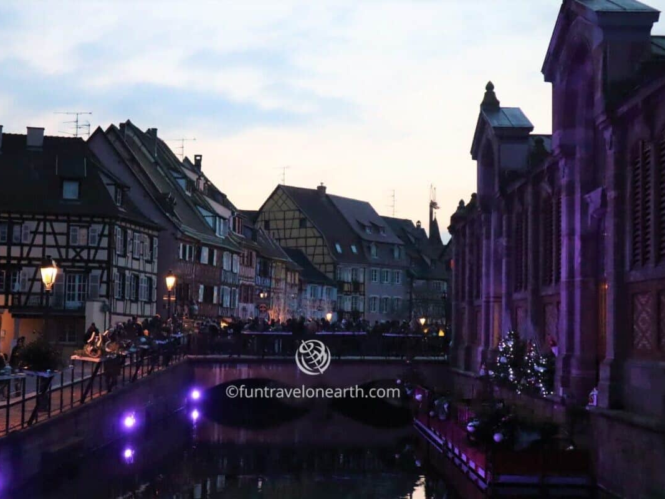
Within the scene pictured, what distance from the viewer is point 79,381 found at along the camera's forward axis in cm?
3124

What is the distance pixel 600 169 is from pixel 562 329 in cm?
470

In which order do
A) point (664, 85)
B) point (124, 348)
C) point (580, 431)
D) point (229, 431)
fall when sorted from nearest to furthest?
point (664, 85) < point (580, 431) < point (124, 348) < point (229, 431)

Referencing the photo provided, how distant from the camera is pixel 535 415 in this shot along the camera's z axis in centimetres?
2928

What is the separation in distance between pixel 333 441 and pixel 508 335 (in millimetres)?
9081

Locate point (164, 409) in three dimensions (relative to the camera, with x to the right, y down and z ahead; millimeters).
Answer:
(-7004, 6679, 47034)

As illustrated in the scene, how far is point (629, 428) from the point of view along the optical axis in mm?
24746

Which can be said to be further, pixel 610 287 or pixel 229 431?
pixel 229 431

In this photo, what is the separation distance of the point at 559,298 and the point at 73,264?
3427 centimetres

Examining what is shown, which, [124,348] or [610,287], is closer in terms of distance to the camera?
[610,287]

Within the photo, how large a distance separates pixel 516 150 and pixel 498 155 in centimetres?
74

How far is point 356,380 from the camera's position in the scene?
55896 millimetres

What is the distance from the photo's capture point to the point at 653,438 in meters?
23.0

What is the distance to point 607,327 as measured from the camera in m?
27.3

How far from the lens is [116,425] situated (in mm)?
37001

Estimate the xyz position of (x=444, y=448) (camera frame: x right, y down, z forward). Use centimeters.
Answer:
(365, 647, 3680)

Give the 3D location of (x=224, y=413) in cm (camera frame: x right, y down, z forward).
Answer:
(-529, 803, 5531)

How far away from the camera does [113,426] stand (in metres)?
36.3

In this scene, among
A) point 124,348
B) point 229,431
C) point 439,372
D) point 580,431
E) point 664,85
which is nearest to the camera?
point 664,85

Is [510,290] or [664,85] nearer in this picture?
[664,85]

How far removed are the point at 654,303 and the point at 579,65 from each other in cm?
986

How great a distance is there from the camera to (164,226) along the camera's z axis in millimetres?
72922

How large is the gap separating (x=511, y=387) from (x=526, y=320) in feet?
9.25
